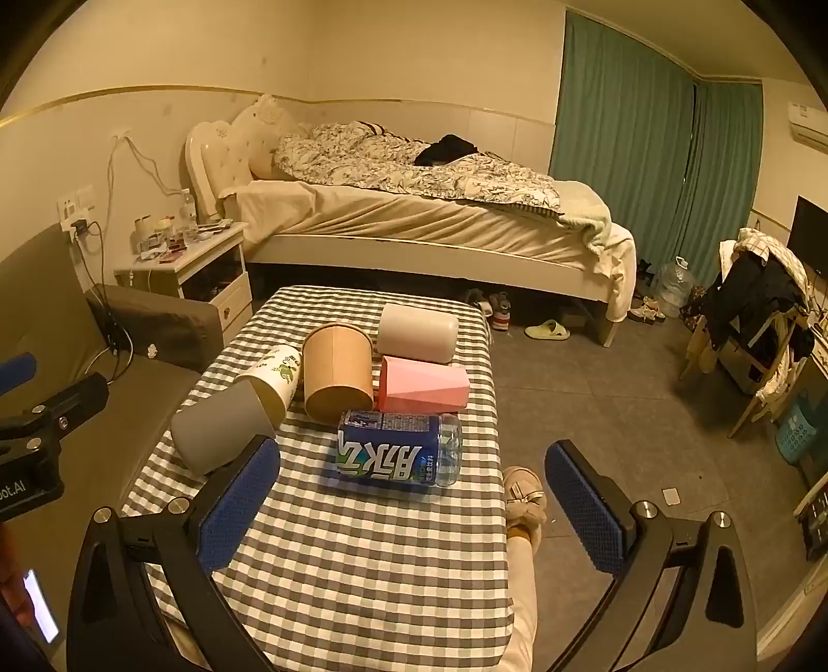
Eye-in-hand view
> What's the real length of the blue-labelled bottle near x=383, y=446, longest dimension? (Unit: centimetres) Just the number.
10.6
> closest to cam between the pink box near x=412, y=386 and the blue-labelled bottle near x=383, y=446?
blue-labelled bottle
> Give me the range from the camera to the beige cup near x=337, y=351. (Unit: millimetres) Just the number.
328
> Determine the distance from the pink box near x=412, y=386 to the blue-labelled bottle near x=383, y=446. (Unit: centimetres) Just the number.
8.8
